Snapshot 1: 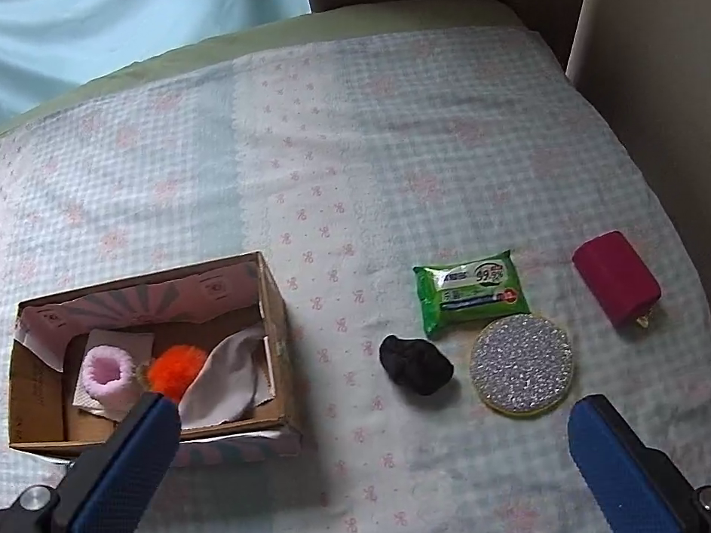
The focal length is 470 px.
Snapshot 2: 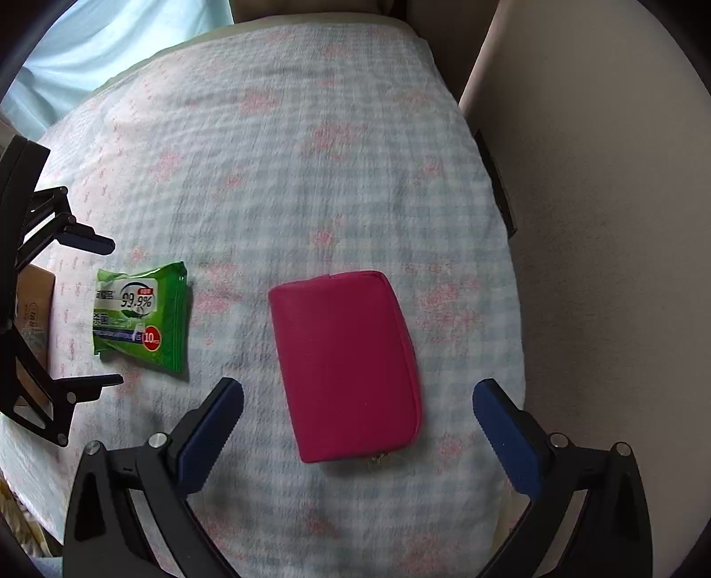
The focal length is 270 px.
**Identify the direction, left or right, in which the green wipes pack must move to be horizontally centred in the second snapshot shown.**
Right.

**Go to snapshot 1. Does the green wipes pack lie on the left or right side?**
Right.

